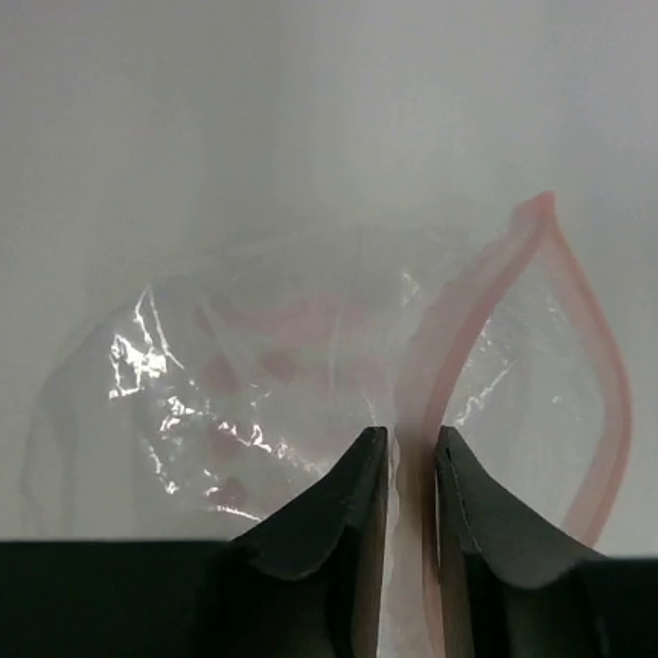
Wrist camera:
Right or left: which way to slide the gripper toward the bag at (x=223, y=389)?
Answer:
The side of the gripper that the bag at (x=223, y=389) is on is the left.
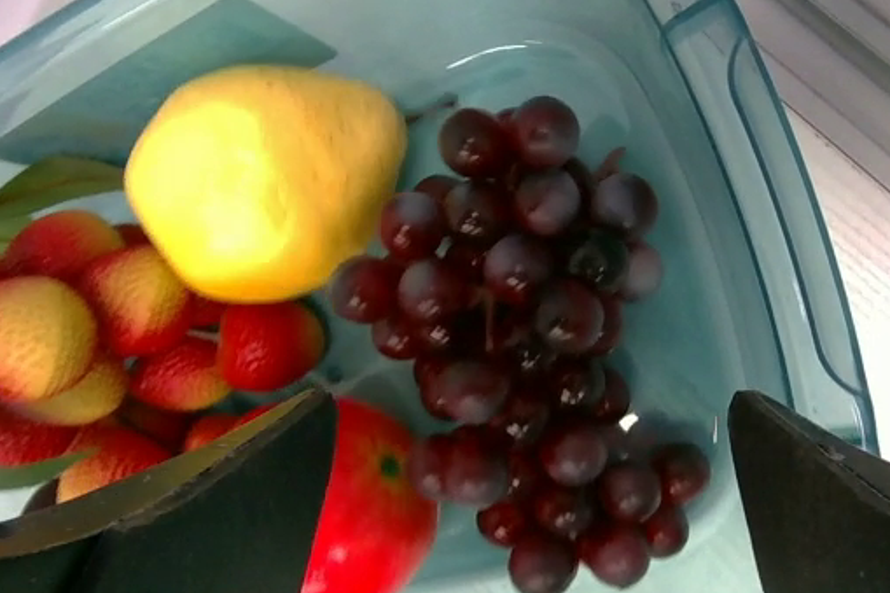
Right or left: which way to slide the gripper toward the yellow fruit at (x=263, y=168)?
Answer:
The side of the gripper that the yellow fruit at (x=263, y=168) is on is the left.
